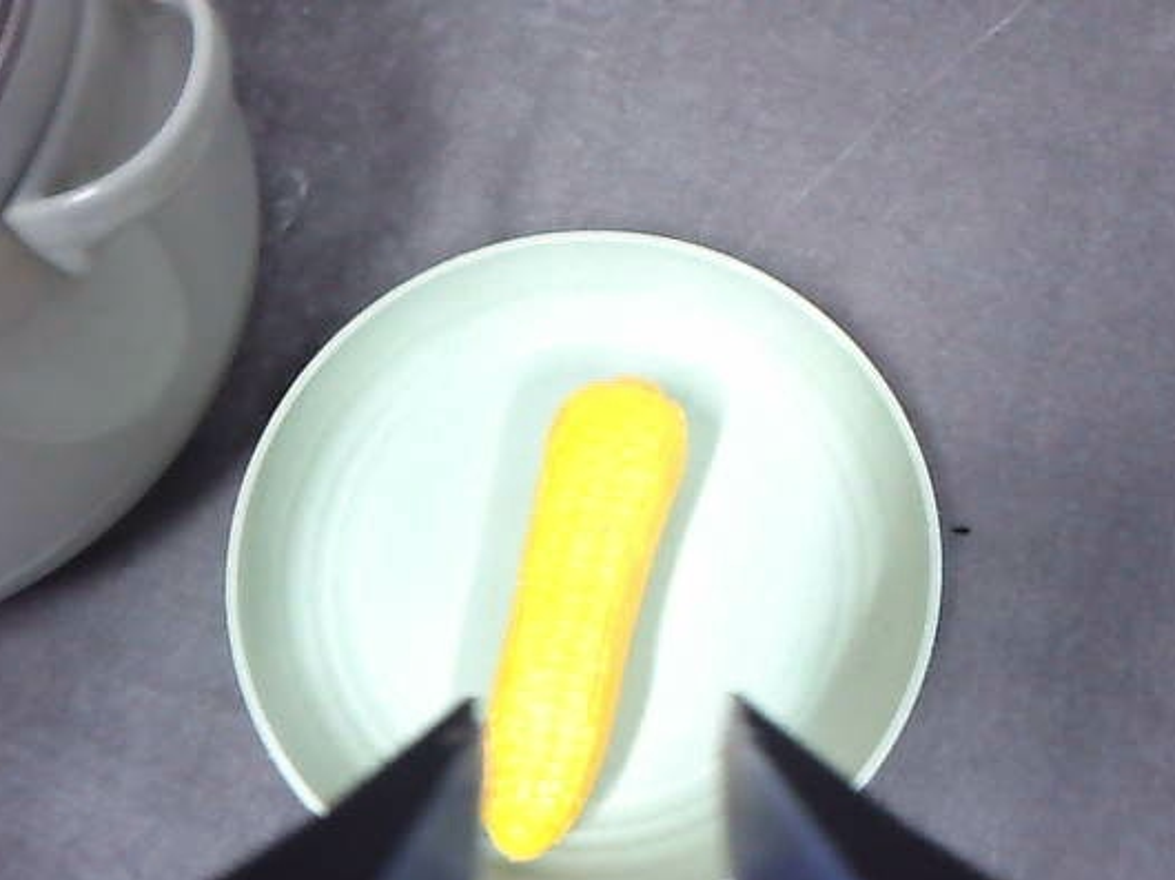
Question: Hey, how wide's the corn? Roughly is fine. Say it as you would aloud.
Answer: four centimetres

Question: Longest side of the corn — how long? Roughly is fine. Say it as you would aloud.
Answer: thirteen centimetres

